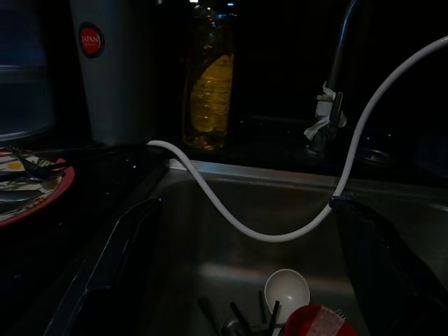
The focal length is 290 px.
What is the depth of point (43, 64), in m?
0.490
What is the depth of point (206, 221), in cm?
47.5
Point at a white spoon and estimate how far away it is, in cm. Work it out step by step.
Pixel: (288, 287)
Endpoints: (267, 304), (306, 282)
Apparent size = sqrt((306 - 267)^2 + (304 - 282)^2) = 45 px
Physical size: about 7.5 cm
Distance from the camera = focal length * physical size / apparent size = 290 * 7.5 / 45 = 48.3 cm
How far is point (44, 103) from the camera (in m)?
0.511
